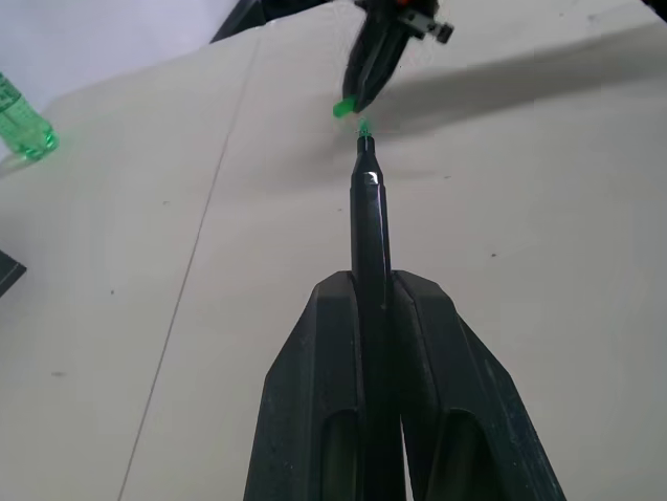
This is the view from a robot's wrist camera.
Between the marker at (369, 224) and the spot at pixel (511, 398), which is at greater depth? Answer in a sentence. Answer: From the camera's viewpoint, the farther of the marker at (369, 224) and the spot at pixel (511, 398) is the marker at (369, 224).
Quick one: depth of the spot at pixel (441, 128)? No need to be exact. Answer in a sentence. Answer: The estimated depth of the spot at pixel (441, 128) from the camera is 31 centimetres.
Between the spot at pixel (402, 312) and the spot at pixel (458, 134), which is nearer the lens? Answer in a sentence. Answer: In the depth comparison of the spot at pixel (458, 134) and the spot at pixel (402, 312), the closer one is the spot at pixel (402, 312).
